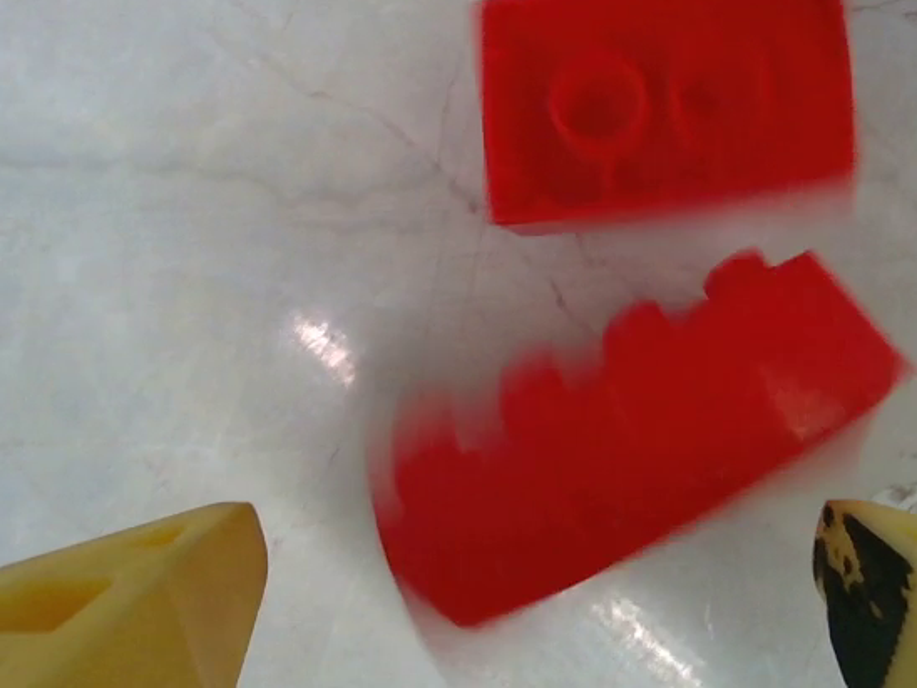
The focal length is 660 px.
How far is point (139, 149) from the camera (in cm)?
12.2
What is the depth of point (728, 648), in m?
0.117
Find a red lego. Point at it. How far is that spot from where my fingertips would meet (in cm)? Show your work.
Where the fingertips would meet: pixel (538, 536), depth ≈ 9.3 cm
Red lego: pixel (614, 449), depth ≈ 9.3 cm
Forward = object depth − fingertip depth = 9.3 − 9.3 = 0.0 cm
Right of the fingertips ≈ 1.1 cm
Down from the fingertips ≈ -1.2 cm
Straight-line distance = √(forward² + right² + down²) = √(0.0² + 1.1² + (-1.2)²) = 1.6 cm
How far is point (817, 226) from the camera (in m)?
0.109
